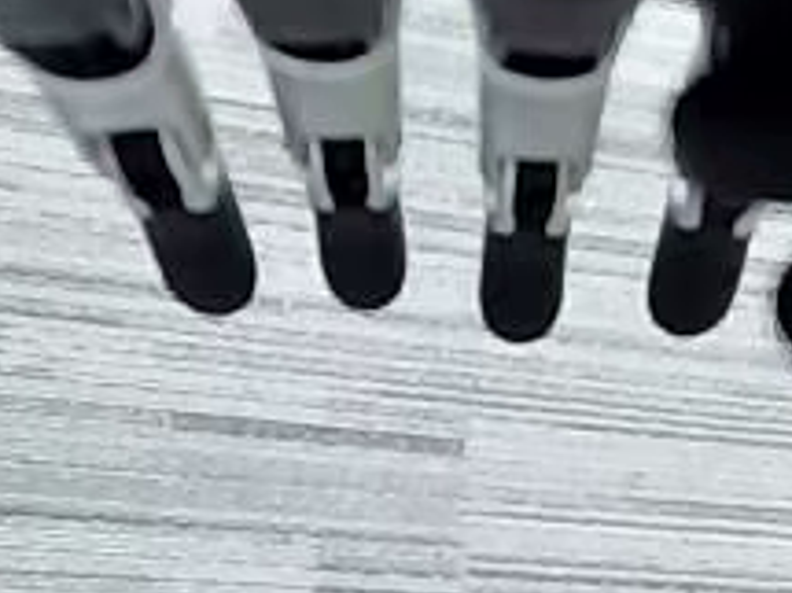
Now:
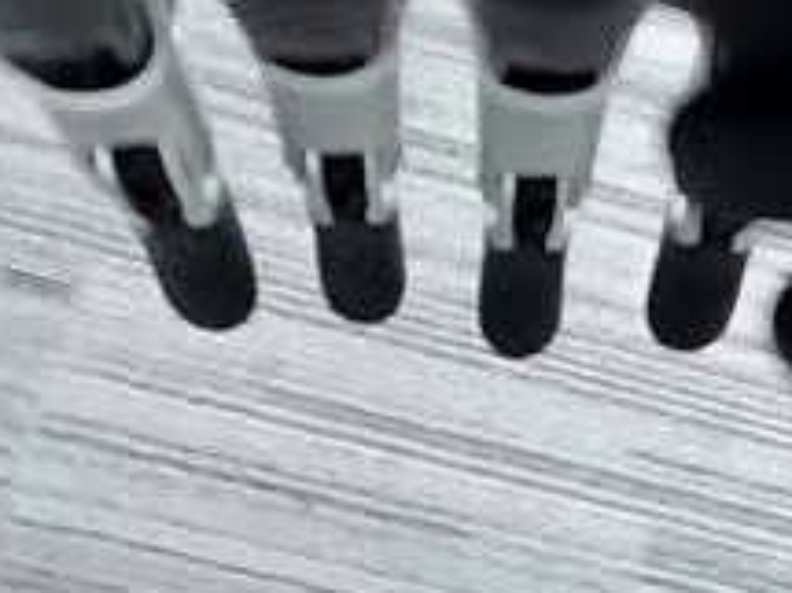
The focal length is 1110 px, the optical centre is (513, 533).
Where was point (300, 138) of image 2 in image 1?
on the gripper
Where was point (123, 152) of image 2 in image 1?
on the gripper
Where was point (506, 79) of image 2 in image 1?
on the gripper
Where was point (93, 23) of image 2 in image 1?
on the gripper
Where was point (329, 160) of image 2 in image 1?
on the gripper
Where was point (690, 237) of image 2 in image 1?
on the gripper
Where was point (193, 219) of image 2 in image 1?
on the gripper
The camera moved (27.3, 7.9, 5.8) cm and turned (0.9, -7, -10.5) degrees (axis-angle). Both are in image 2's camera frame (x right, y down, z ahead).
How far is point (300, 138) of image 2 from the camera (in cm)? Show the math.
Match in image 1: it moves with the camera, so can't triangulate
Estimated depth: about 15.2 cm
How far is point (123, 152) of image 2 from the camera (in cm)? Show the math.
Match in image 1: it moves with the camera, so can't triangulate
Estimated depth: about 14.8 cm
